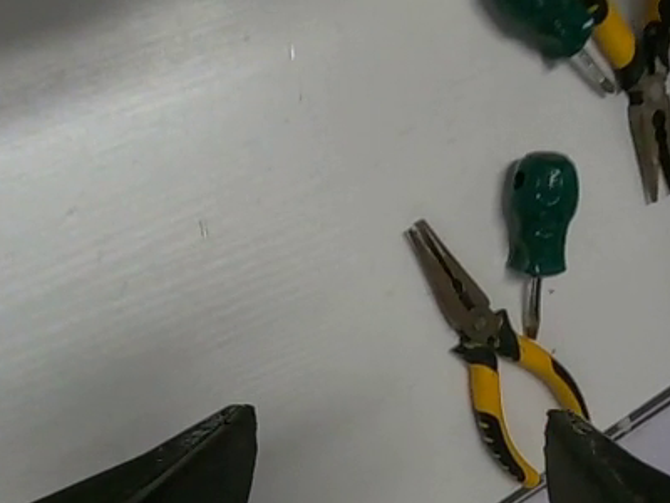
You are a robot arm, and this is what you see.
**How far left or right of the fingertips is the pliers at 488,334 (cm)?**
3.8 cm to the right.

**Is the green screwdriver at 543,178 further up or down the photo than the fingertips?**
Up.

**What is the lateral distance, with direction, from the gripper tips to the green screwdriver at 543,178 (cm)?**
6.2 cm to the right.

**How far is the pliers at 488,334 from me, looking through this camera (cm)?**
33.5 cm.

